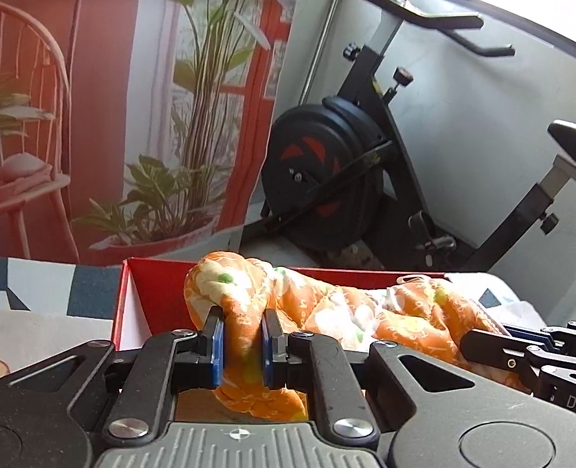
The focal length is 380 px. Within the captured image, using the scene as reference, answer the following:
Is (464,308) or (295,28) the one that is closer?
(464,308)

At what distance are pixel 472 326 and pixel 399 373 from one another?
6.32 inches

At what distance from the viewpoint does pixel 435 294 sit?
0.778 ft

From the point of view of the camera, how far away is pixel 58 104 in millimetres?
543

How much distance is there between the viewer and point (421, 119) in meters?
1.207

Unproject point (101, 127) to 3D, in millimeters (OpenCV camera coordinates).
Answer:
(-345, -200, 629)

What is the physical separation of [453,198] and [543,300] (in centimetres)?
46.4

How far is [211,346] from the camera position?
0.359ft

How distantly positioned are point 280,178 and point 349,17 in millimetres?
672

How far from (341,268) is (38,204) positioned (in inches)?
40.27

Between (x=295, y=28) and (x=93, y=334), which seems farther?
(x=295, y=28)

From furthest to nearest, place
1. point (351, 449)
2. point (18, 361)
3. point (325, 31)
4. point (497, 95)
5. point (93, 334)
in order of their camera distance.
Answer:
point (325, 31)
point (497, 95)
point (93, 334)
point (18, 361)
point (351, 449)

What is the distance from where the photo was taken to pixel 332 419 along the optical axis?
0.064 m

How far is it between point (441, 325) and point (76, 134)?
0.658 metres

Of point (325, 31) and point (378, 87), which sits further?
point (325, 31)

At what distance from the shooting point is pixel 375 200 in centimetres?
110.9

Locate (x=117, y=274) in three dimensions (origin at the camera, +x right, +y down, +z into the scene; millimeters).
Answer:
(-213, 52, 442)

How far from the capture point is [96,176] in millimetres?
681

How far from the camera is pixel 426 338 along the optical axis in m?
0.203

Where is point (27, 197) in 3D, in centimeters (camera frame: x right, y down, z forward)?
(-48.3, -6.8, 58.9)

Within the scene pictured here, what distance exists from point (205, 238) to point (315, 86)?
2.541 ft

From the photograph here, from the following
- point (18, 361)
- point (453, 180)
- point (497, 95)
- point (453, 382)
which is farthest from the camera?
point (453, 180)

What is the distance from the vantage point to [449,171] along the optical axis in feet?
3.851
